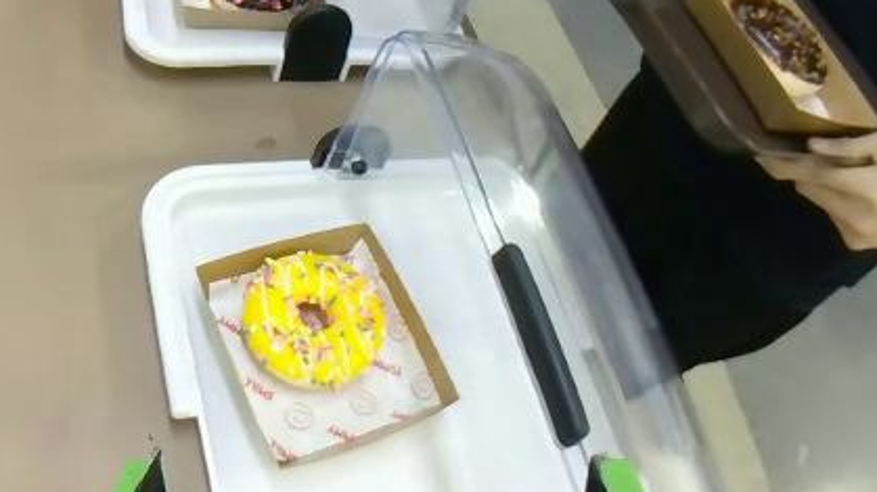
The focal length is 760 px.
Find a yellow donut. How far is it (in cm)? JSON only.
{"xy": [310, 310], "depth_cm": 48.5}
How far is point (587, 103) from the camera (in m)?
2.190
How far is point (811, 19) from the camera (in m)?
0.473
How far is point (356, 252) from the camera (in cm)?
52.7
